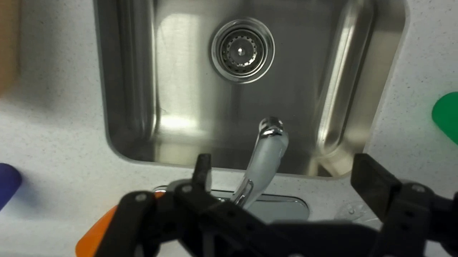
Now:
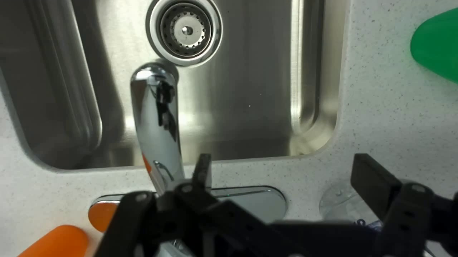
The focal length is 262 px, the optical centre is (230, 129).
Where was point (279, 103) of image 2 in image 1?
[309, 125]
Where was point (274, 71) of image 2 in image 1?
[310, 98]
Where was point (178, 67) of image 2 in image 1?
[227, 82]
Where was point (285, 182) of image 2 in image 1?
[311, 196]
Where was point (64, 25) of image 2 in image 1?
[142, 33]
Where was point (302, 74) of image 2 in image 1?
[333, 105]
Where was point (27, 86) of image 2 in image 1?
[114, 87]
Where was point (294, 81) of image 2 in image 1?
[325, 109]
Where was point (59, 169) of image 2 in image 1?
[131, 159]
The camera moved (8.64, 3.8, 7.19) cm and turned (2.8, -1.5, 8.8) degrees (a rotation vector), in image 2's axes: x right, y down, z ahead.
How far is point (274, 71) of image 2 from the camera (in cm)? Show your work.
In image 1: (310, 98)
Lens distortion: small
Without the rotation = (310, 98) rotated by (-2.8, 1.5, -8.8) degrees = (312, 98)
Disparity in x = 312 − 274 = 38 px
Pixels from centre = 312 − 230 = 82 px
Depth = (focal length × move right − pixels from centre × move ahead) / disparity = (262 × 8.64 − 82 × 7.19) / 38 = (2263.68 − 589.58) / 38 = 1674.1 / 38 = 44.1 cm
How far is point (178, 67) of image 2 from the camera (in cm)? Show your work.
In image 1: (227, 82)
Lens distortion: small
Without the rotation = (227, 82) rotated by (-2.8, 1.5, -8.8) degrees = (228, 96)
Disparity in x = 228 − 178 = 50 px
Pixels from centre = 228 − 230 = -2 px
Depth = (focal length × move right − pixels from centre × move ahead) / disparity = (262 × 8.64 − (-2) × 7.19) / 50 = (2263.68 − (-14.38)) / 50 = 2278.06 / 50 = 45.6 cm
